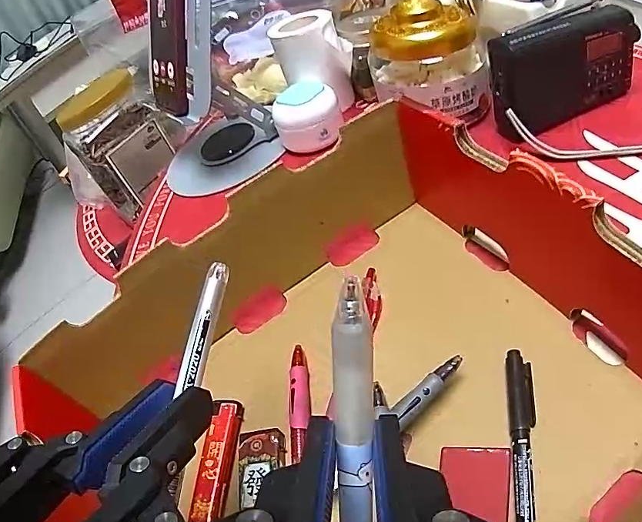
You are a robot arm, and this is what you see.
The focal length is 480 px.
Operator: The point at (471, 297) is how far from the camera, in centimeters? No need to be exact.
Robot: 27 centimeters
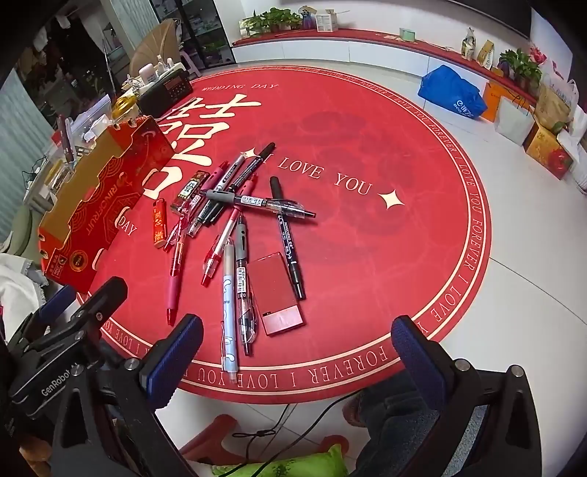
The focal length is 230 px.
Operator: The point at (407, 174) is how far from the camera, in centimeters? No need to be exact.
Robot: 29 centimeters
